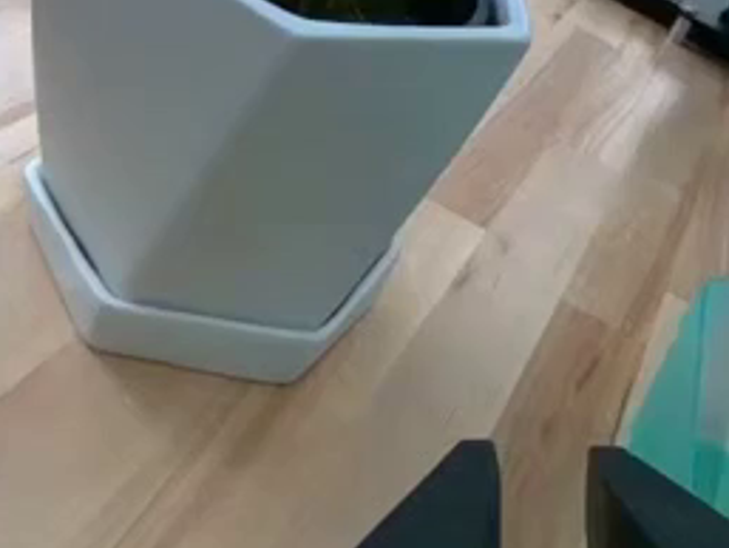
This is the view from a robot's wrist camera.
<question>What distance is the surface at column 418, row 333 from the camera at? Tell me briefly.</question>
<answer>That's 359 millimeters.</answer>
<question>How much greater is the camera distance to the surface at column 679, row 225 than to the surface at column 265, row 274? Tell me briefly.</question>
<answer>197 millimeters, approximately.</answer>
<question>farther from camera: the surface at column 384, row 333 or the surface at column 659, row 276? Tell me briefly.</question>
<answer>That would be the surface at column 659, row 276.</answer>
